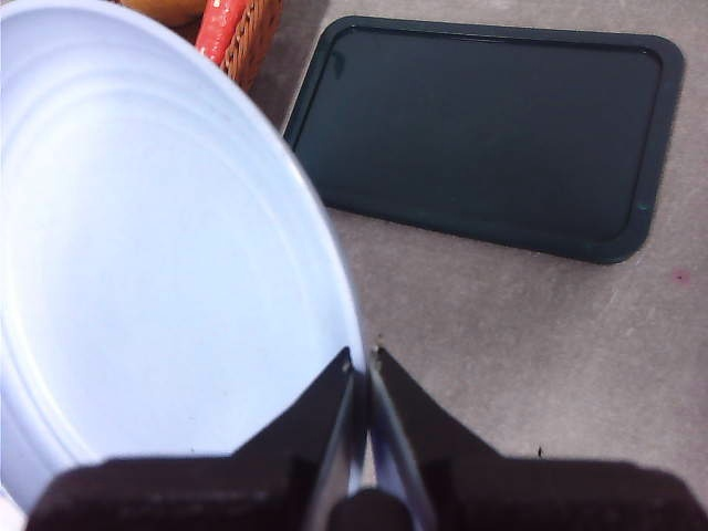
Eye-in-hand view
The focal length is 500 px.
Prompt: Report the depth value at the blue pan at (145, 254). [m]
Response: About 0.170 m

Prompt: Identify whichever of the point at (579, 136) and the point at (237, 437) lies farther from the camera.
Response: The point at (579, 136)

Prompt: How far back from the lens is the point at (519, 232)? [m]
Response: About 0.329 m

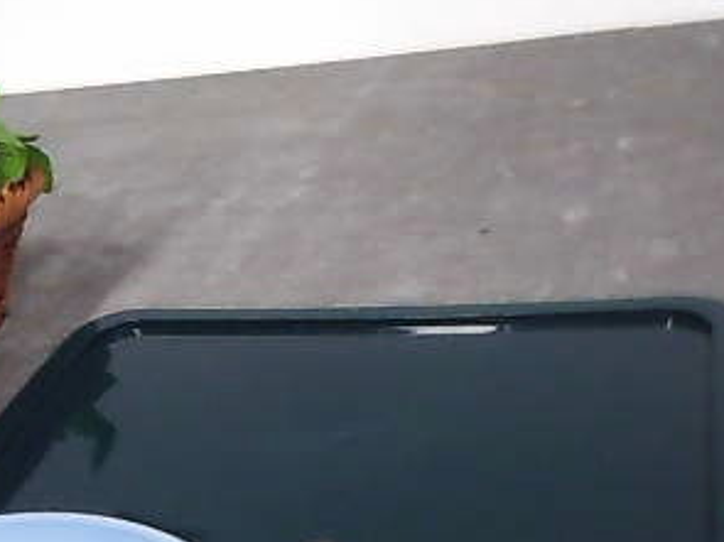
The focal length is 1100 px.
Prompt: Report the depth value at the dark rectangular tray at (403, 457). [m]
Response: About 0.354 m

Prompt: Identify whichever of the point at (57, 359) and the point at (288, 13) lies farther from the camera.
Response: The point at (288, 13)

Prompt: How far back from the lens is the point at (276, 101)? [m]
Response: About 0.729 m

